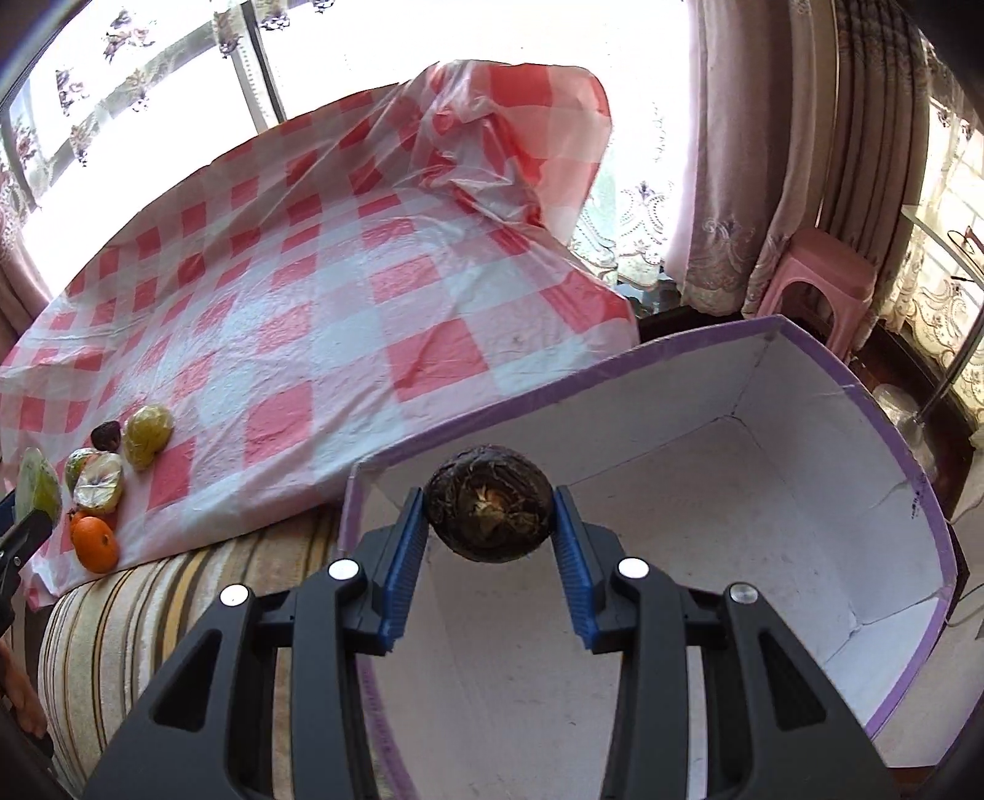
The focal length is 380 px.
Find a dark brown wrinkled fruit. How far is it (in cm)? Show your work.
Position in the image: (486, 501)
Endpoints: (449, 546), (532, 462)
Span in pixels = √((532 - 449)² + (546 - 462)²) = 118 px
Actual span ≈ 3.4 cm
Depth = focal length · actual span / span in pixels = 380 · 3.4 / 118 = 10.9 cm
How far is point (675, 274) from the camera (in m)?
1.05
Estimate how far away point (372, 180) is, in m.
0.48
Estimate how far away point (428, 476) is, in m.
0.21
